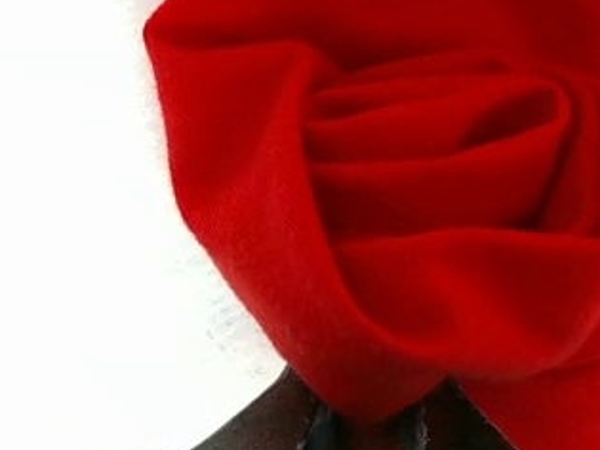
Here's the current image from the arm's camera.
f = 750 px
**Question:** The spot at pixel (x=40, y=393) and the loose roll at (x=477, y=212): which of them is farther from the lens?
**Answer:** The spot at pixel (x=40, y=393) lies farther out.

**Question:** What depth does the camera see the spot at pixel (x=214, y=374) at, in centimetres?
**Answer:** 17.9 cm or so.

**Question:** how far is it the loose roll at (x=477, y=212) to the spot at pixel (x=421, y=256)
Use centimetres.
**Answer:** It's about 1.4 cm.

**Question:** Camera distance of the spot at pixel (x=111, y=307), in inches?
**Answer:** I'd say 6.4 in.

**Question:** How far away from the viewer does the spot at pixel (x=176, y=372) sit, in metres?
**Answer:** Estimated at 0.177 m.

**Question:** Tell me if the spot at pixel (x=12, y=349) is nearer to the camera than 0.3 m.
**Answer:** Yes.

